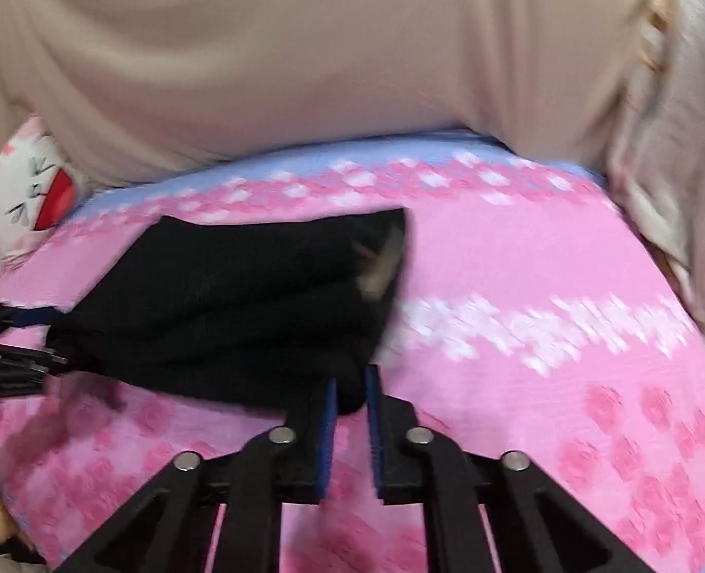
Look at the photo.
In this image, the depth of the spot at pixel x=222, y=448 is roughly 7.1 inches.
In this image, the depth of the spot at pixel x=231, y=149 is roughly 20.4 inches.
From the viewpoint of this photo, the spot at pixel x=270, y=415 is 7.7 inches away.
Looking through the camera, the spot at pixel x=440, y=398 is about 7.8 inches away.
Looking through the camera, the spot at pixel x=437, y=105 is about 16.9 inches away.
